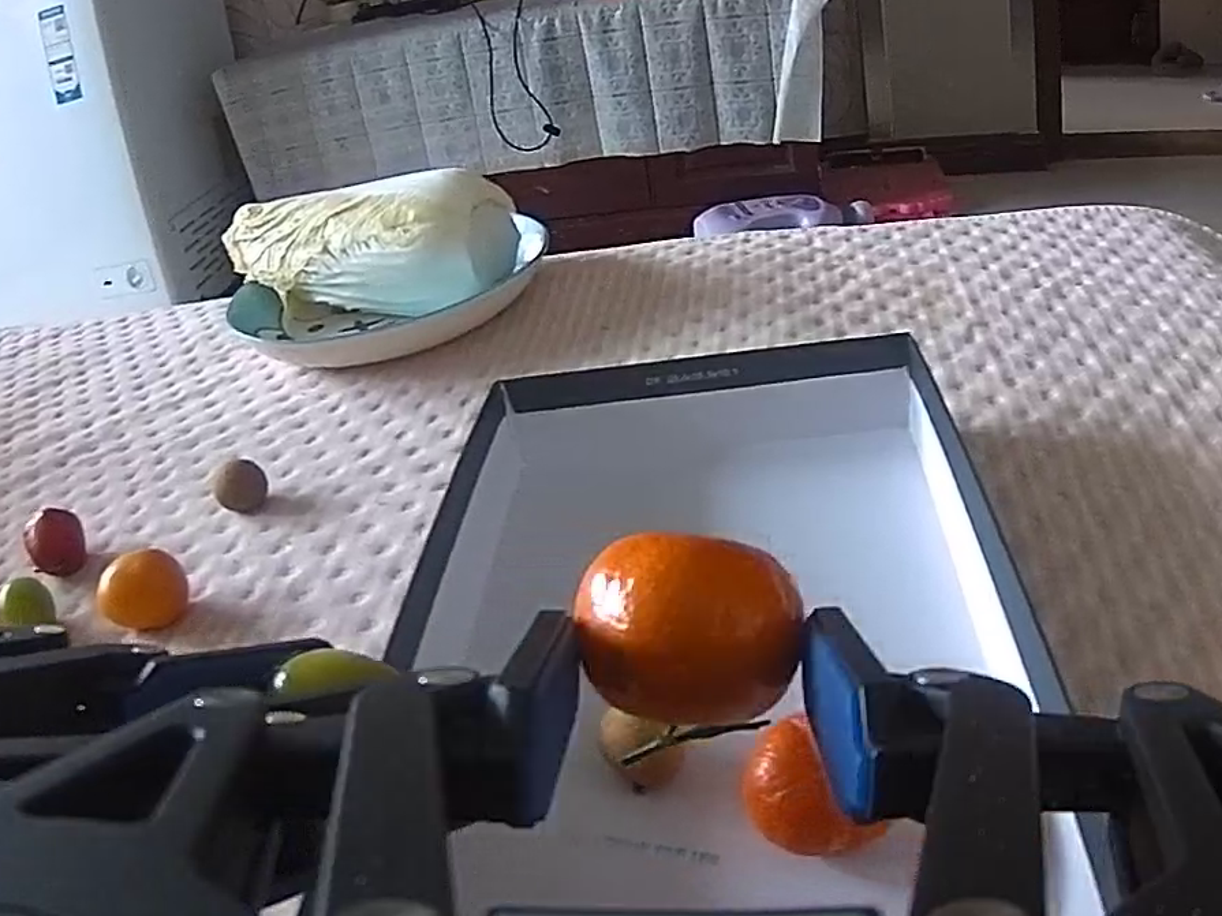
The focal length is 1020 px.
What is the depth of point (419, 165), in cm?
191.6
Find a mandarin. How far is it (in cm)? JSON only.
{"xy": [690, 627], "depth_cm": 13.1}
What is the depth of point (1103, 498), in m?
0.351
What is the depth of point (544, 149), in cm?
187.9
